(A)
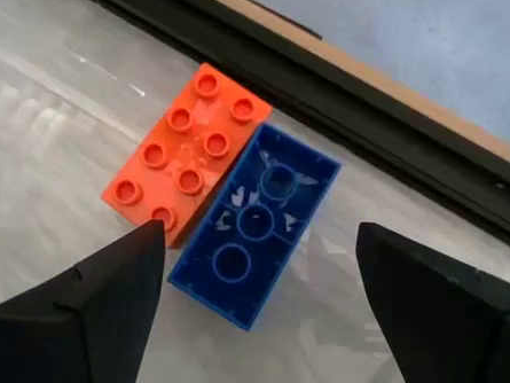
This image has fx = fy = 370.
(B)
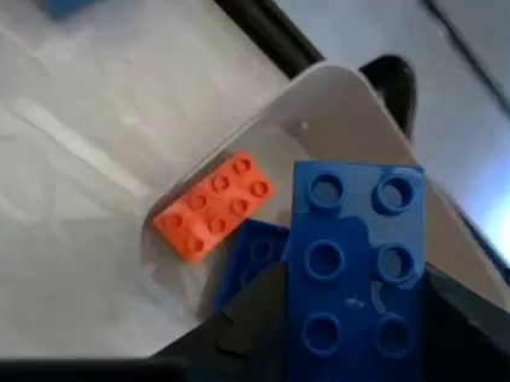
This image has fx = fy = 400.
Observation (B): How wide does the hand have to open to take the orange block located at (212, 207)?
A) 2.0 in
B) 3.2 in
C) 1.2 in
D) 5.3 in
C)
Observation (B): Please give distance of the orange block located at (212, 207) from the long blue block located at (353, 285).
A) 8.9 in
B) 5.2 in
B)
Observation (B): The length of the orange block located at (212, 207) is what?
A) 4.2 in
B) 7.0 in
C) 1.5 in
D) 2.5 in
D)
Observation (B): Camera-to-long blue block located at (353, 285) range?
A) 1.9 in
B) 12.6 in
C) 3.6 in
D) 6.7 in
C)
